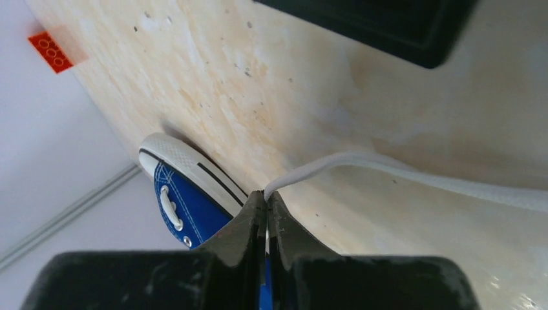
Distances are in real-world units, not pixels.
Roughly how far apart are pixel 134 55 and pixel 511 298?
26.8cm

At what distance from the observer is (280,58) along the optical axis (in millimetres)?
104

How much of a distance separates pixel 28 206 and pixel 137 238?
0.280 metres

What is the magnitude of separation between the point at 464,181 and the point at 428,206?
2.1 cm

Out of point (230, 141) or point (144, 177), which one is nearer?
point (230, 141)

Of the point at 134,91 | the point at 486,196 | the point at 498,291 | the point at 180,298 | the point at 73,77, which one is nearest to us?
the point at 180,298

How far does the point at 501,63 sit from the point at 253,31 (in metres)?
0.078

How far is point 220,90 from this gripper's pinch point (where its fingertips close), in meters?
0.063

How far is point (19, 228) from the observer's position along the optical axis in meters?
0.736

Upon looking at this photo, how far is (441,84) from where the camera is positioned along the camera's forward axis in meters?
0.069

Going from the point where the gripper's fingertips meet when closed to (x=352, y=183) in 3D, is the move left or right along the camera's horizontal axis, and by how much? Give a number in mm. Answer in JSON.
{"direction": "right", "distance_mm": 38}

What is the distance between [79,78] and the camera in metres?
0.556

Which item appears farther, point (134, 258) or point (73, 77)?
point (73, 77)

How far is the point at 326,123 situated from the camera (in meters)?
0.109

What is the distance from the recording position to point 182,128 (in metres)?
0.257

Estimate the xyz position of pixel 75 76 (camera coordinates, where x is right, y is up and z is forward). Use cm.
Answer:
(-41.3, 16.8, 57.6)

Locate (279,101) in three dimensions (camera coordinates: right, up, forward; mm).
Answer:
(2, 24, 122)

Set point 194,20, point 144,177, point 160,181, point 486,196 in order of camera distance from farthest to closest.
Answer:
point 144,177, point 160,181, point 194,20, point 486,196

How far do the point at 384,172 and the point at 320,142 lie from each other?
29 mm

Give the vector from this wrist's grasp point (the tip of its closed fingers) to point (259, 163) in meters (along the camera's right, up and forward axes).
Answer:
(-0.005, 0.016, 0.032)

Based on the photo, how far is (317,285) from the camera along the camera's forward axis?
0.031 meters

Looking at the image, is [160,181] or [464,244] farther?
[160,181]

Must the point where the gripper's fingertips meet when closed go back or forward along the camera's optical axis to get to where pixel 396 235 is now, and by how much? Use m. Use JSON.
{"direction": "back", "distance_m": 0.026}

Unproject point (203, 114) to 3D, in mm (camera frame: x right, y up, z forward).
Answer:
(-50, 30, 198)

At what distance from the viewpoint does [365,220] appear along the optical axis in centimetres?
13.4

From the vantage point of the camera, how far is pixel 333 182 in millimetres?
133

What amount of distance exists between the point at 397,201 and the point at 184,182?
18.1cm
